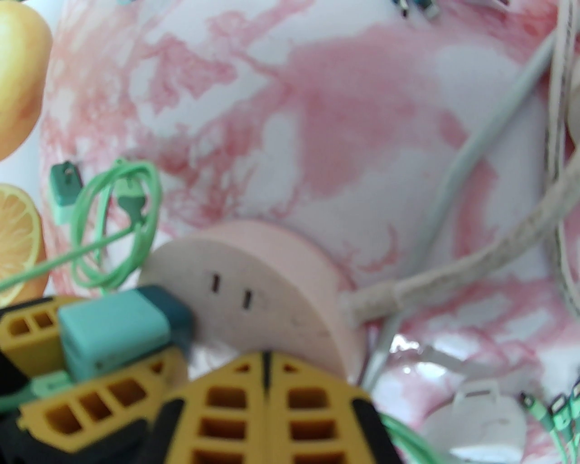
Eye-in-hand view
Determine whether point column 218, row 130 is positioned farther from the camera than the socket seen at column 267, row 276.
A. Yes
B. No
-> A
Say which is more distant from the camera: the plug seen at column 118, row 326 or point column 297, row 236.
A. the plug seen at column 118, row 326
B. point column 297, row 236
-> B
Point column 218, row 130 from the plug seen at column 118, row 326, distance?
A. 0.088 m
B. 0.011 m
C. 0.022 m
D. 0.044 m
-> A
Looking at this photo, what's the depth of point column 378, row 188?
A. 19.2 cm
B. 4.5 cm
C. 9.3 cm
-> C
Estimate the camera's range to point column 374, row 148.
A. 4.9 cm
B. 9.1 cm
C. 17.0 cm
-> B
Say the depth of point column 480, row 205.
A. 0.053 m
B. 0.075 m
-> B
